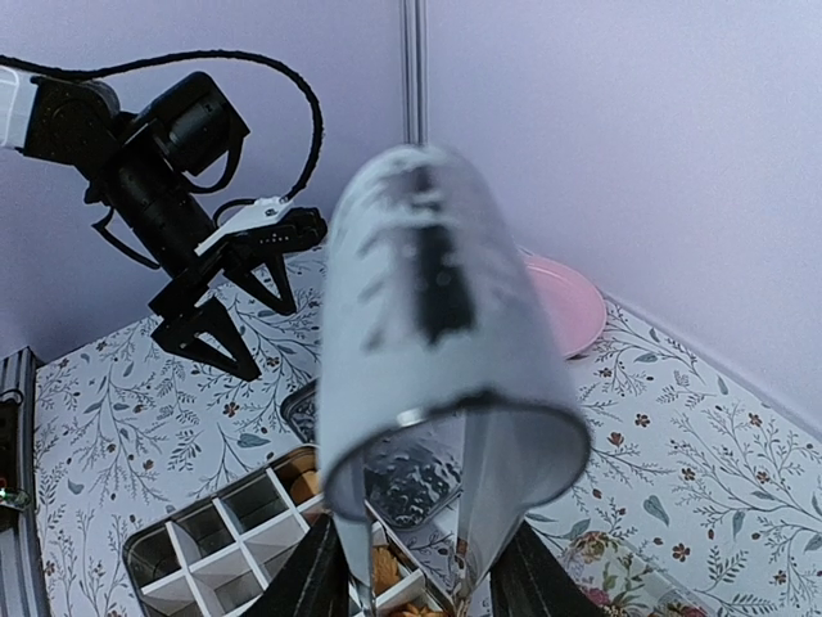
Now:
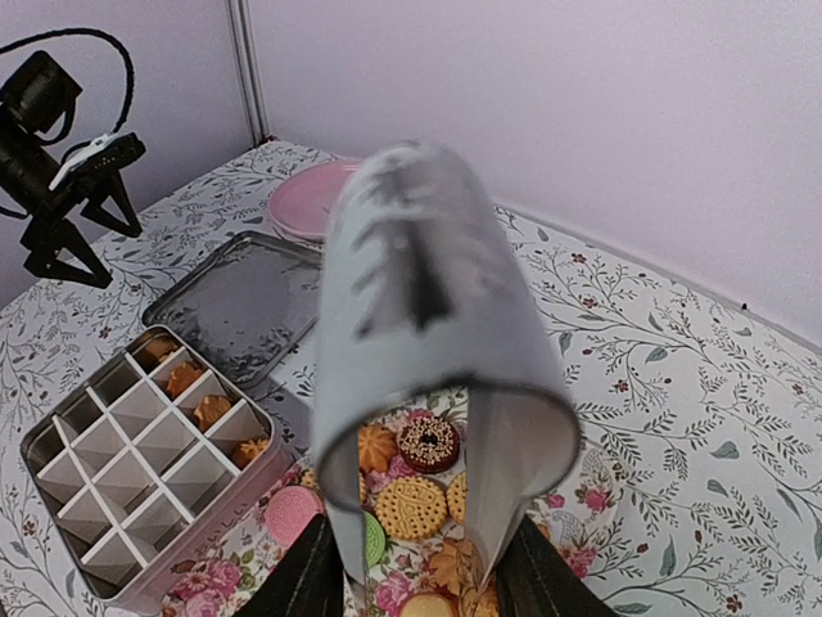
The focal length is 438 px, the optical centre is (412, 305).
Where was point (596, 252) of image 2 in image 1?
[771, 414]
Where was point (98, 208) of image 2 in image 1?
[247, 274]
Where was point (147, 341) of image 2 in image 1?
[293, 457]
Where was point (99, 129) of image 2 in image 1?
[247, 160]
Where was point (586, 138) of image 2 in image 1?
[790, 292]
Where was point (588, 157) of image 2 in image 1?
[787, 312]
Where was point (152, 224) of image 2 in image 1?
[294, 281]
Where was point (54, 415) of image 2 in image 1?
[169, 521]
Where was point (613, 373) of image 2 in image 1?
[775, 562]
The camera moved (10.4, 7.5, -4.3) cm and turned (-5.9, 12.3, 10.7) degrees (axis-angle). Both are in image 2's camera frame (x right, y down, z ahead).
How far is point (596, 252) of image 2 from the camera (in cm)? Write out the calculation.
In image 1: (771, 414)
Lens distortion: too large to triangulate
Depth by eye ≈ 49.4 cm
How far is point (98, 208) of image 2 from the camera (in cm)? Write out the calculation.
In image 1: (247, 274)
Lens distortion: too large to triangulate
Depth by eye ≈ 38.5 cm
